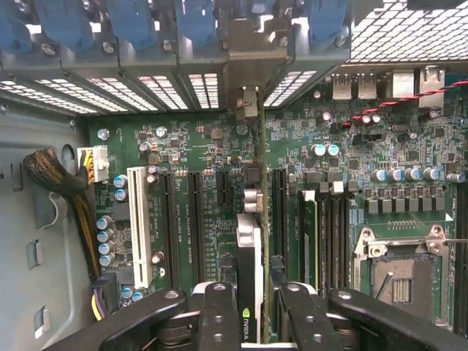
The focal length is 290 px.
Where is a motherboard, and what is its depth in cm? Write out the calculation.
Pixel: (363, 195)
Endpoints: (94, 188), (456, 210)
Size in the image = sqrt((456 - 94)^2 + (210 - 188)^2) = 363 px
Actual size ≈ 27.6 cm
Depth = focal length * actual size / size in the image = 290 * 27.6 / 363 = 22.0 cm
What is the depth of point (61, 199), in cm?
16.8
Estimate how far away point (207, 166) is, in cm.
21.2
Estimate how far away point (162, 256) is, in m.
0.21
